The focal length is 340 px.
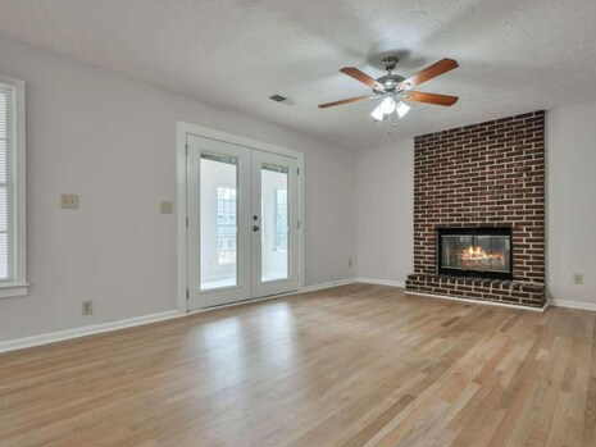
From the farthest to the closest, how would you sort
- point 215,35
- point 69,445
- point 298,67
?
point 298,67, point 215,35, point 69,445

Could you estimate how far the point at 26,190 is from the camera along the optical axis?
9.30 feet

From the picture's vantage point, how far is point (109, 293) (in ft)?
10.8

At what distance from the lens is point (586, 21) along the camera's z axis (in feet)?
8.18

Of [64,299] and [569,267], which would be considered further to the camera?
[569,267]

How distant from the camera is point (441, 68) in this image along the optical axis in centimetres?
258

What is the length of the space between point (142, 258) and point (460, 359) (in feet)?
10.00

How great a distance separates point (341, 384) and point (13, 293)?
265cm

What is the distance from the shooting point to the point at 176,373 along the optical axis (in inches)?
90.9

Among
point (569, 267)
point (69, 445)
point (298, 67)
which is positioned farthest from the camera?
point (569, 267)

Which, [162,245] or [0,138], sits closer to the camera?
[0,138]

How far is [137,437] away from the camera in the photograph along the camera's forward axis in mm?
1586

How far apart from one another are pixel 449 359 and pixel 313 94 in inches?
114

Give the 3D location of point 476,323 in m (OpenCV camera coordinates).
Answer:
(1.82, 1.02, 3.49)

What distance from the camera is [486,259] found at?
487 centimetres

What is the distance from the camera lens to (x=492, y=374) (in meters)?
2.27

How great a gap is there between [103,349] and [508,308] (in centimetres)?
436

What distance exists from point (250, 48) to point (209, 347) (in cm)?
249

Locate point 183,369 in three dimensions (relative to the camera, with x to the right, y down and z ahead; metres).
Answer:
(-0.79, 1.02, 2.37)

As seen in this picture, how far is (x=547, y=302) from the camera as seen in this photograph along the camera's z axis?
4350 millimetres

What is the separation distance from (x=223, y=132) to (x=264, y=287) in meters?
2.12

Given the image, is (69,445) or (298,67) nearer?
(69,445)

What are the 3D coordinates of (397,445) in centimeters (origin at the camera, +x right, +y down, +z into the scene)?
(45, 99, 152)
